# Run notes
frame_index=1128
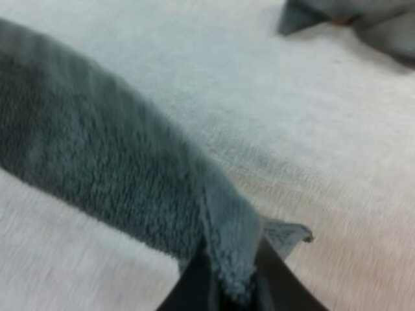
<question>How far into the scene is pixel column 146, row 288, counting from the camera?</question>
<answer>0.419 meters</answer>
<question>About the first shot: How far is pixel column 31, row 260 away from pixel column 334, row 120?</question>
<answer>0.373 meters</answer>
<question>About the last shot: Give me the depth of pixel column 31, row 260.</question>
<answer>0.440 meters</answer>
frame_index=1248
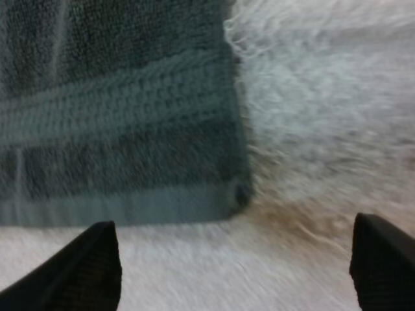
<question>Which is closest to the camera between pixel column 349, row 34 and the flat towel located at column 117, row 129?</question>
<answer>Pixel column 349, row 34</answer>
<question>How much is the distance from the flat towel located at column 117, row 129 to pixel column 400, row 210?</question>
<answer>0.128 meters</answer>
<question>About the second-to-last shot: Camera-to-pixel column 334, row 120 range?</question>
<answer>0.450 meters</answer>
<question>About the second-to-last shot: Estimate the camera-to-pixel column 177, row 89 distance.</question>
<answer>0.483 meters</answer>
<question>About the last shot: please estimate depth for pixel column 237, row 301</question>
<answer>0.181 meters</answer>
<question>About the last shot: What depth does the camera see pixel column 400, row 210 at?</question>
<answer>0.145 meters</answer>
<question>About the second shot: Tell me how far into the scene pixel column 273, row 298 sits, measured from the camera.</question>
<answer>0.173 meters</answer>
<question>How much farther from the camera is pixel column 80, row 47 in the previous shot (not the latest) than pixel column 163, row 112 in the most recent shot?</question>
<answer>0.335 meters</answer>
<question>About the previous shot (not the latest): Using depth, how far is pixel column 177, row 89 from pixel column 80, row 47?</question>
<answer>0.144 meters</answer>
